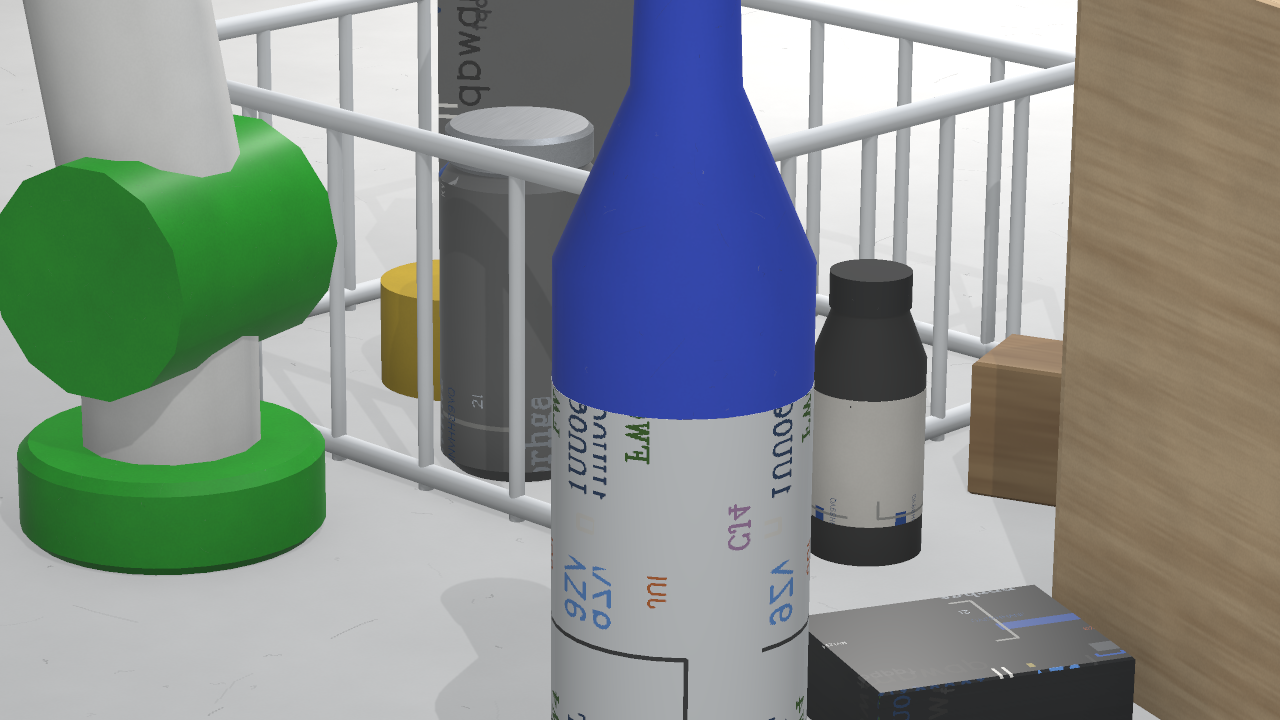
Going straight from the bottle at pixel (868, 419) to point (725, 677) covers 0.3 meters.
The bottle at pixel (868, 419) appears at a camera distance of 1.4 meters.
Point (725, 677) lies at roughly 1.1 meters from the camera.
The distance from the box at pixel (966, 661) to point (268, 376) is 0.5 meters.
